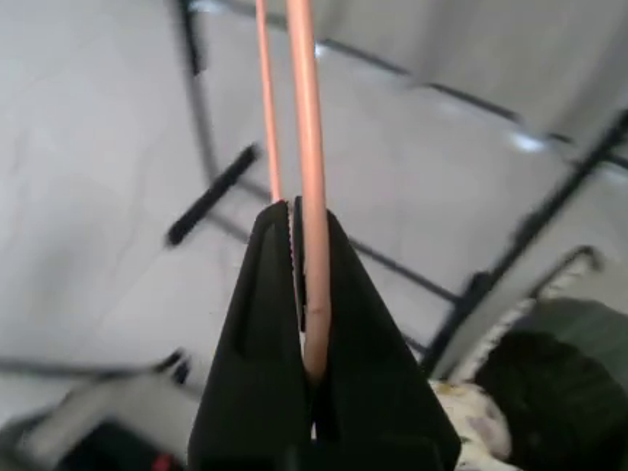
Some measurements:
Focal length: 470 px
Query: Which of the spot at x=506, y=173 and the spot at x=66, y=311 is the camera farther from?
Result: The spot at x=506, y=173.
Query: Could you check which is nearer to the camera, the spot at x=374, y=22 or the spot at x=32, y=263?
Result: The spot at x=32, y=263.
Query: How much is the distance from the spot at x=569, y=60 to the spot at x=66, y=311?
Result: 151 cm.
